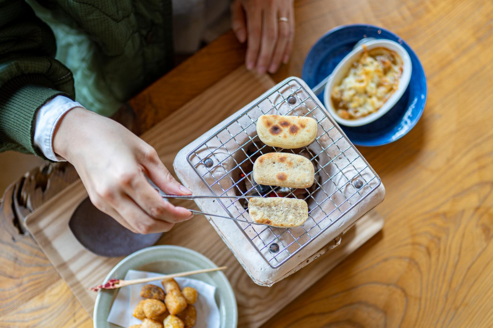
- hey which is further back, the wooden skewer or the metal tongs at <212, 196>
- The wooden skewer
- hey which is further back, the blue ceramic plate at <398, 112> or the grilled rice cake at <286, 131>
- The blue ceramic plate
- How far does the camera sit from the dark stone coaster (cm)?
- 58 centimetres
